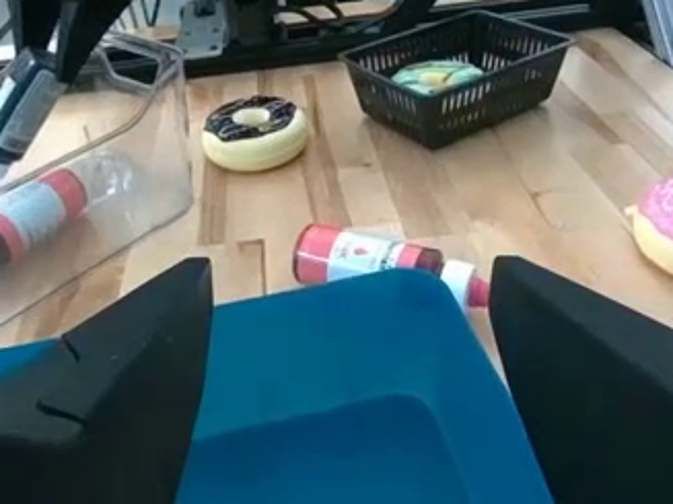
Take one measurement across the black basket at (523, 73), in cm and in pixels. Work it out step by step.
Real span ≈ 17.1 cm
Edge pixels: (362, 109), (571, 40)
Span in the image = sqrt((571 - 362)^2 + (109 - 40)^2) = 220 px
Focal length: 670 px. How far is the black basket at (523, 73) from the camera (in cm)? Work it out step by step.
Distance = focal length * real span / span in the image = 670 * 17.1 / 220 = 52.1 cm
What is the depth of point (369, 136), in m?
0.529
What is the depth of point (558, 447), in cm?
8.5
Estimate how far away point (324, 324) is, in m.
0.291
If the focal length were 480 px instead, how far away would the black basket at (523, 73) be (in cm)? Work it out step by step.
Distance = focal length * real span / span in the image = 480 * 17.1 / 220 = 37.3 cm
